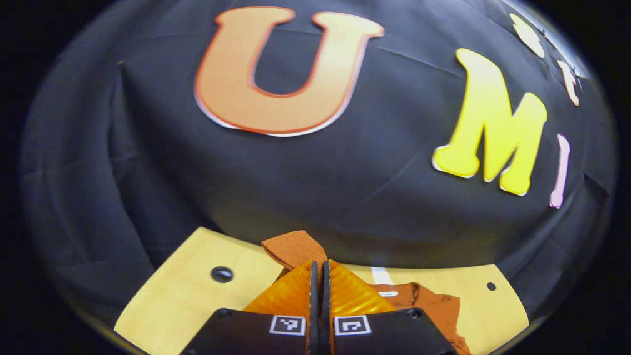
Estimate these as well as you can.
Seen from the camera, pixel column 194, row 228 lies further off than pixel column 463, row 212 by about 15.7 cm.
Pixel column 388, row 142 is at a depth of 30.3 cm.
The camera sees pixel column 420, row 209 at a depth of 34.0 cm.
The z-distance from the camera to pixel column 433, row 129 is 28.6 cm.
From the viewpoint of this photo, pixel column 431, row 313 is 30.6 cm away.
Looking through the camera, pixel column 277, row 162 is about 33.2 cm away.
